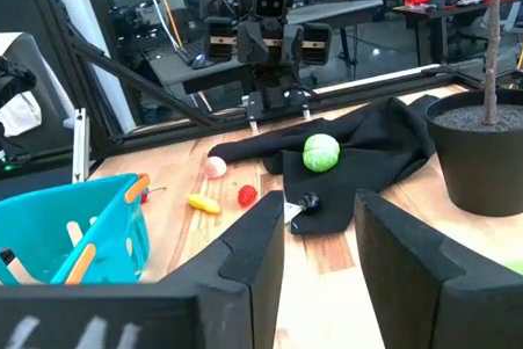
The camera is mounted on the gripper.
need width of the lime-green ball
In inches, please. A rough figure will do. My estimate is 2 in.
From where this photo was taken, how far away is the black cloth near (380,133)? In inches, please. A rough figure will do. It's roughly 21 in from the lens.
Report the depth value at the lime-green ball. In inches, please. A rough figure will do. 20 in.
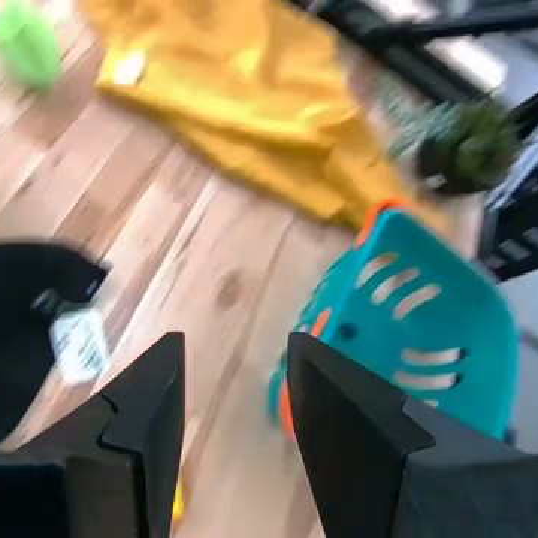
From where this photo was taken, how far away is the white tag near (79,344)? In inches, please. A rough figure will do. It's roughly 14 in from the lens.
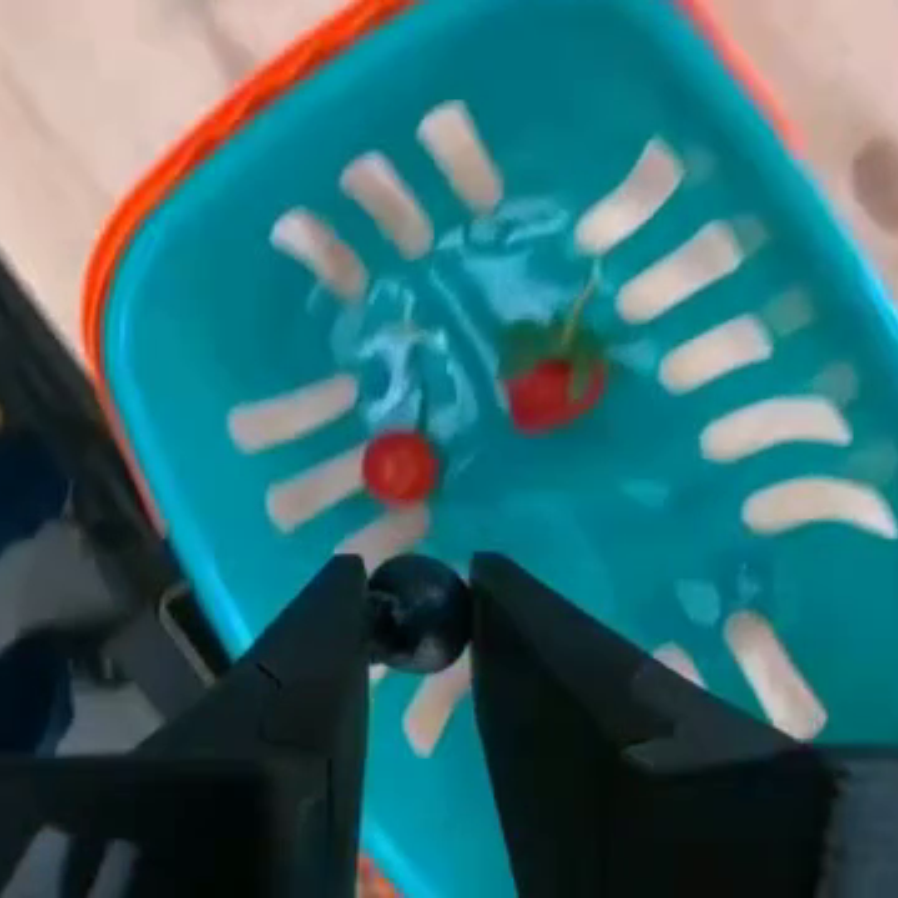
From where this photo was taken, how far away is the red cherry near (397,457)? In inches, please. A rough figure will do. It's roughly 11 in from the lens.
